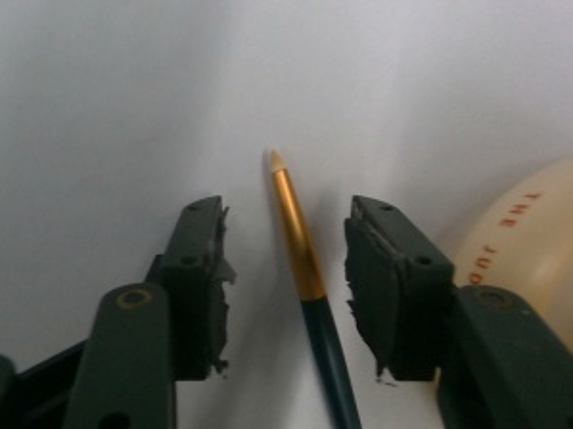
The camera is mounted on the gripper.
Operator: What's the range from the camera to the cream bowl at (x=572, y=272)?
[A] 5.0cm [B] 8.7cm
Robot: [B] 8.7cm
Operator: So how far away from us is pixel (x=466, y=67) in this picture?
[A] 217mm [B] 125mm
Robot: [B] 125mm
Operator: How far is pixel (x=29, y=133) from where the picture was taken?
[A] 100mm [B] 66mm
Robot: [A] 100mm
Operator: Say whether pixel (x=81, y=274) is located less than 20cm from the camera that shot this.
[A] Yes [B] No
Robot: [A] Yes
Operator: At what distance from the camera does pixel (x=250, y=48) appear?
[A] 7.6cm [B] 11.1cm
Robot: [B] 11.1cm
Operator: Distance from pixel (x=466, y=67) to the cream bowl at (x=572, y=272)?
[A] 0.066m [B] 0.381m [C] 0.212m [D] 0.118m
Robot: [A] 0.066m
